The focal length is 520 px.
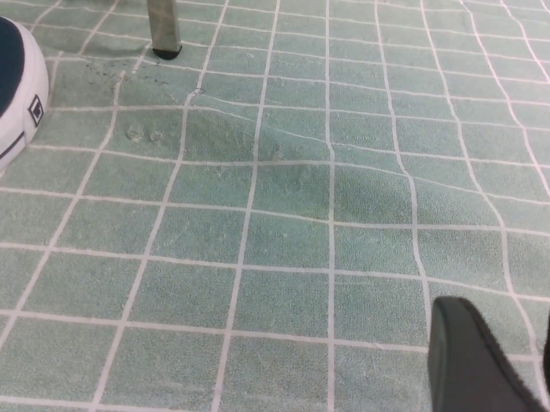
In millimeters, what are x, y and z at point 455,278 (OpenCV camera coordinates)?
(95, 38, 268)

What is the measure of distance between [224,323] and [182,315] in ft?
0.06

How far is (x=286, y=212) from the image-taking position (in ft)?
0.96

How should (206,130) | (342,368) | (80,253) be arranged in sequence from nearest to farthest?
(342,368)
(80,253)
(206,130)

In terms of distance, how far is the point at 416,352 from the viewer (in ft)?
0.77

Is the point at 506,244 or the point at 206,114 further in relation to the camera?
the point at 206,114

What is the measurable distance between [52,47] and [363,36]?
0.25 meters

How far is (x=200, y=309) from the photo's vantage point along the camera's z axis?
0.797ft

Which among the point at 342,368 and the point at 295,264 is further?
the point at 295,264

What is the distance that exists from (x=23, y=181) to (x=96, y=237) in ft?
0.20

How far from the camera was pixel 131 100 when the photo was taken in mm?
355

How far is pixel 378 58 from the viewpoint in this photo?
432 mm

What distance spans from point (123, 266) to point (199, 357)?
63mm

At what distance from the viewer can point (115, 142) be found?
326 millimetres

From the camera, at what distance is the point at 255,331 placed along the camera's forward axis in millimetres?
237

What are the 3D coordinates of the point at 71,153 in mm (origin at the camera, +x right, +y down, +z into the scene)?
(-119, -31, 315)

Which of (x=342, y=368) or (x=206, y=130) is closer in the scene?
(x=342, y=368)

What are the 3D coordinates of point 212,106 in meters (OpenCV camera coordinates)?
(-0.043, -0.068, 0.360)

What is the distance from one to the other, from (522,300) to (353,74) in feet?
0.73

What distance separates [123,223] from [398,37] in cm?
30.9

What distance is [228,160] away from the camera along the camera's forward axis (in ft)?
1.05

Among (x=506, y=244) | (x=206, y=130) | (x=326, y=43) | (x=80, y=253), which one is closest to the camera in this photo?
(x=80, y=253)

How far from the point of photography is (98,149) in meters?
0.32
